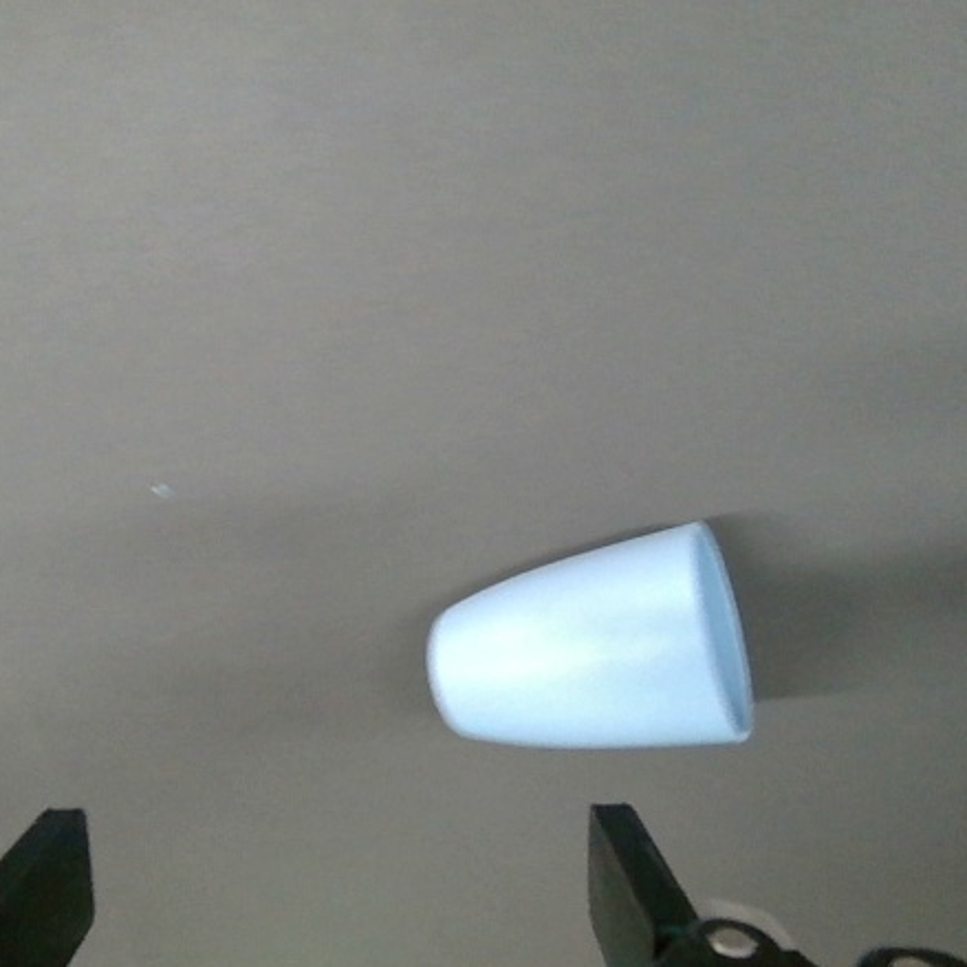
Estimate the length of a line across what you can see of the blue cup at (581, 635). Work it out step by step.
Physical size ≈ 7.1 cm
Endpoints: (566, 559), (604, 747)
Size in pixels = sqrt((604 - 566)^2 + (747 - 559)^2) = 192 px
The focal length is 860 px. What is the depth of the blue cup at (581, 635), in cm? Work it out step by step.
Depth = focal length * physical size / size in pixels = 860 * 7.1 / 192 = 31.8 cm
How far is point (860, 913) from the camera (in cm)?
36.8
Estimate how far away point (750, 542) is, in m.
0.327
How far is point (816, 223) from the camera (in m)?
0.284
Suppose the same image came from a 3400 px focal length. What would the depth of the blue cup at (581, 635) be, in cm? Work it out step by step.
Depth = focal length * physical size / size in pixels = 3400 * 7.1 / 192 = 125.7 cm
